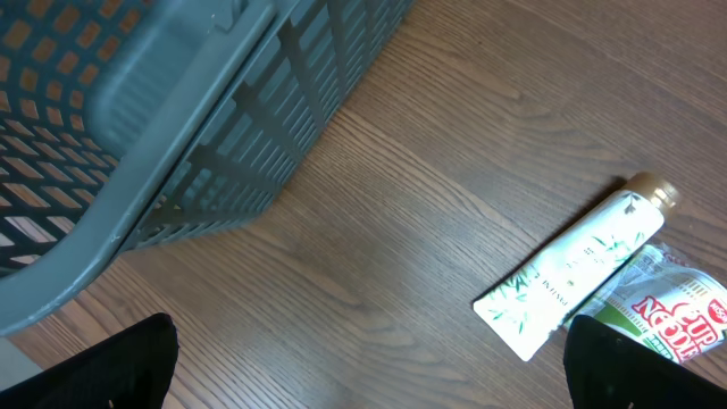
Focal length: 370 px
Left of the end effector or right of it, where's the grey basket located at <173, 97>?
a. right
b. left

b.

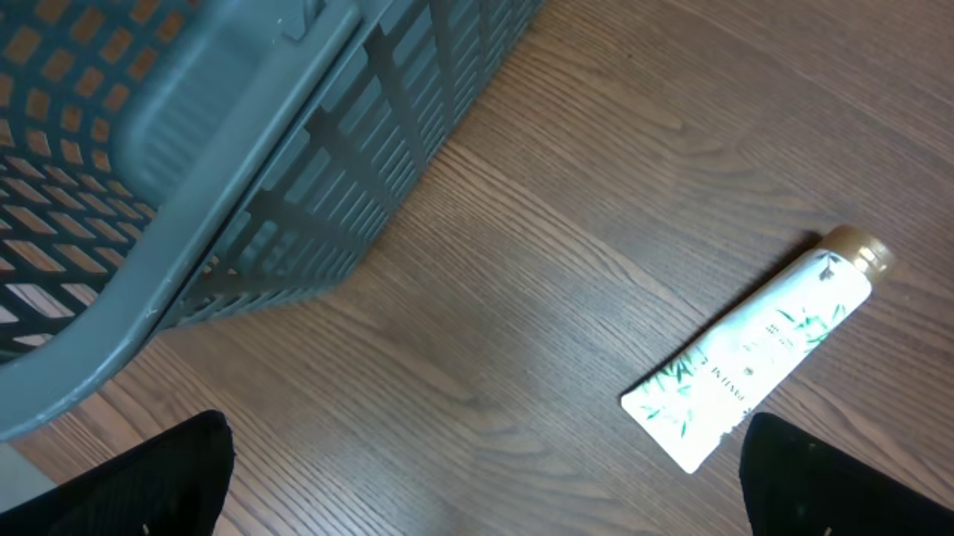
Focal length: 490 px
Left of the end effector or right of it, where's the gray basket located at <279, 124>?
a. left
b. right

a.

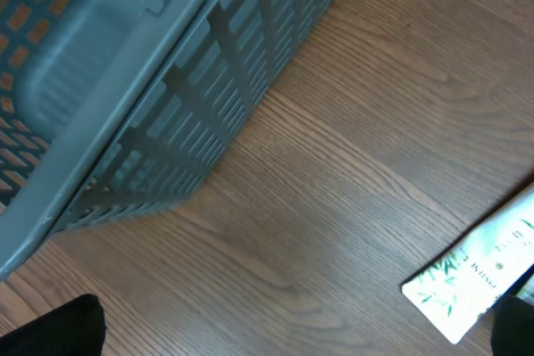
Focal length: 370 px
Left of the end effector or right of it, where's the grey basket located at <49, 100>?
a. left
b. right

a.

